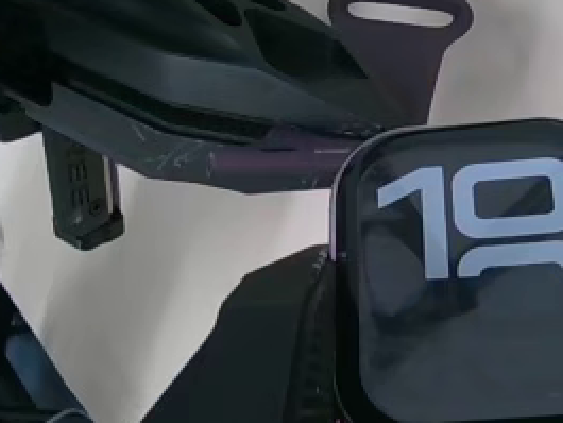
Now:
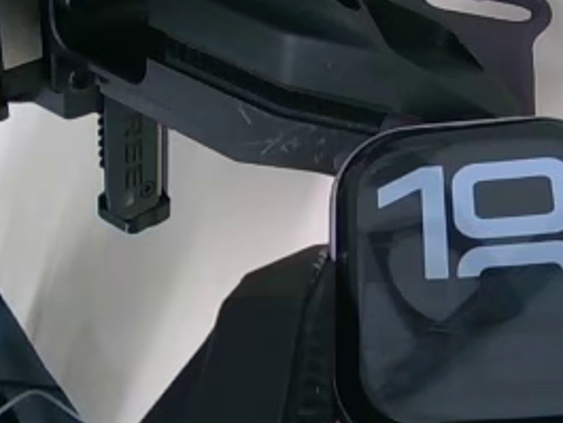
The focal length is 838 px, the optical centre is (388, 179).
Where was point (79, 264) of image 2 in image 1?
[90, 281]
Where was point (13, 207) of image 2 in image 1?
[27, 228]
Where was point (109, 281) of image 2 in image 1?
[119, 296]
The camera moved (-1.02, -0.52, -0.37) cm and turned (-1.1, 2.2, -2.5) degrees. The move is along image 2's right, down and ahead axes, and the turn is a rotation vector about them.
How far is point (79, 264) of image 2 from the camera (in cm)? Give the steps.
In image 1: (90, 281)
Lens distortion: small
Without the rotation = (90, 281) rotated by (1.1, -2.2, 2.5) degrees = (50, 252)
Parallax in x = 50 - 79 = -29 px
Pixels from centre = 50 - 388 = -338 px
Depth = (focal length × move right - pixels from centre × move ahead) / parallax = (838 × (-1.02) - (-338) × (-0.37)) / (-29) = (-854.76 - 125.06) / (-29) = -979.82 / (-29) = 33.8 cm
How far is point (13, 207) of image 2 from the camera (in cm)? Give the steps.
In image 1: (27, 228)
Lens distortion: small
Without the rotation = (27, 228) rotated by (1.1, -2.2, 2.5) degrees = (-13, 196)
Parallax in x = -13 - 13 = -26 px
Pixels from centre = -13 - 388 = -401 px
Depth = (focal length × move right - pixels from centre × move ahead) / parallax = (838 × (-1.02) - (-401) × (-0.37)) / (-26) = (-854.76 - 148.37) / (-26) = -1003.13 / (-26) = 38.6 cm
